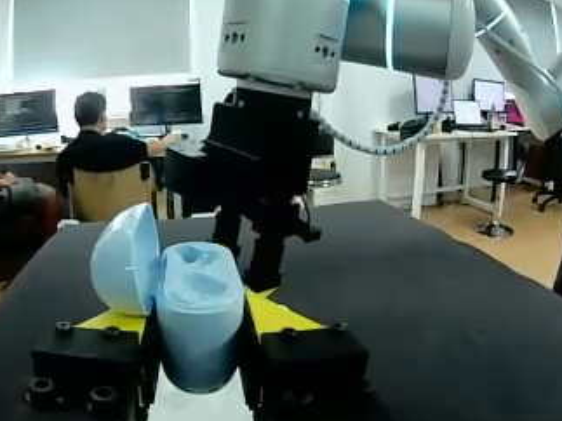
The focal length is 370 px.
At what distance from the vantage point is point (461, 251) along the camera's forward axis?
1.727ft

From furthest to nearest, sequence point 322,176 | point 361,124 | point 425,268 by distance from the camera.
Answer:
point 361,124, point 322,176, point 425,268

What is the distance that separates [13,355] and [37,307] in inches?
3.88

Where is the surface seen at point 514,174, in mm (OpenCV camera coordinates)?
(1733, -179, 2291)

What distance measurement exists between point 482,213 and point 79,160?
3099mm

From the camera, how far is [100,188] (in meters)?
1.599

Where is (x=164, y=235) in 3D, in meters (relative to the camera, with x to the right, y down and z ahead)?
(-0.198, 0.046, 0.608)

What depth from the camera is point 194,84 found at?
2.528 m

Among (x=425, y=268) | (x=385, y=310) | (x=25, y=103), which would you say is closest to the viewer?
(x=385, y=310)

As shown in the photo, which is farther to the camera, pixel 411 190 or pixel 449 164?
pixel 449 164

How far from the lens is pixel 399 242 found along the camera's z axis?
57.6cm

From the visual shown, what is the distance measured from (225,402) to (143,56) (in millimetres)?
2777

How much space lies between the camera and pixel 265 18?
8.62 inches

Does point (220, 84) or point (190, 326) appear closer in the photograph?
point (190, 326)

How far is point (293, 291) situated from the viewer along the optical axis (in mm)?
438

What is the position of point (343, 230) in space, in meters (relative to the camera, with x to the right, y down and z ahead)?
(0.111, 0.036, 0.639)

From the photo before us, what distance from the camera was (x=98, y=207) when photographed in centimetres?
163.5

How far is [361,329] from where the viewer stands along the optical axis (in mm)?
357

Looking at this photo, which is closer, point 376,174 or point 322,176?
point 322,176

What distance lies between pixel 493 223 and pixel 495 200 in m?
0.666

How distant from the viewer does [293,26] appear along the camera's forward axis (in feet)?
0.720

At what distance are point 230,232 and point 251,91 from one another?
149 mm

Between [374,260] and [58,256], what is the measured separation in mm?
475
